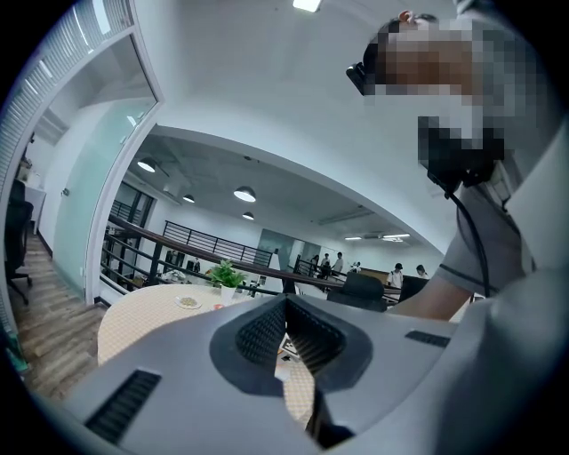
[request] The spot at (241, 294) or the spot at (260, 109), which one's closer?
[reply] The spot at (241, 294)
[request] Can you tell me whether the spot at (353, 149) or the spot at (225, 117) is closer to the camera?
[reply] The spot at (225, 117)
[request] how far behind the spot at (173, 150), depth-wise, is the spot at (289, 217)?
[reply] 3.59 metres
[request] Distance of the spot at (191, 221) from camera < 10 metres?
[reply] Yes
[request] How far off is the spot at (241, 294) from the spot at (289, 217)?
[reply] 5.95 metres
